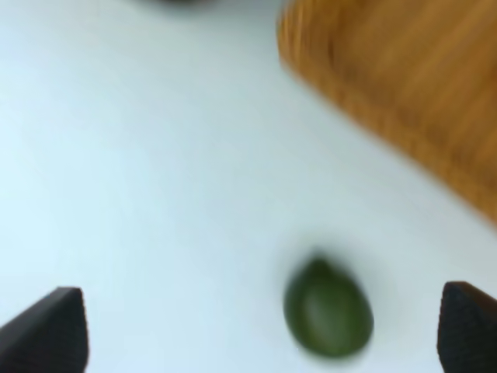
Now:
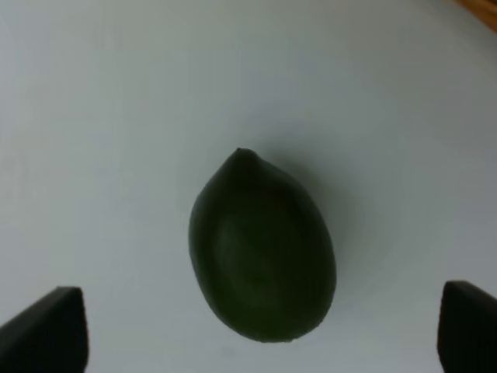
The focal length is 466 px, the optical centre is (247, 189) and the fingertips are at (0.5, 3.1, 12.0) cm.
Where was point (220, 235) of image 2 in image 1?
[308, 299]
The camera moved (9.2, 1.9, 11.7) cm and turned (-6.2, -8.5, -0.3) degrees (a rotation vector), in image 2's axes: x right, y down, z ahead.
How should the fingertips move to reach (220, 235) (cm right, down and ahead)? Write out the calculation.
In image 1: (308, 299)
Lens distortion: small
Without the rotation = (308, 299) rotated by (6.2, 8.5, 0.3) degrees = (378, 250)
Shift in x = 378 − 220 = 158 px
Pixels from centre = 378 − 247 = 131 px
Depth = (focal length × move right − pixels from centre × move ahead) / shift = (466 × 9.2 − 131 × 11.7) / 158 = (4287.2 − 1532.7) / 158 = 2754.5 / 158 = 17.4 cm
Right of the camera = (x − centre x) × depth / focal length = (220 − 247) × 17.4 / 466 = -1.0 cm
Down from the camera = (y − centre y) × depth / focal length = (235 − 189) × 17.4 / 466 = 1.7 cm
From the fingertips = (right, down, depth) − fingertips = (-1.0, 1.7, 17.4) − (0.5, 3.1, 12.0) = (-1.5, -1.4, 5.4) cm
Would closing now pinch that exact spot? no
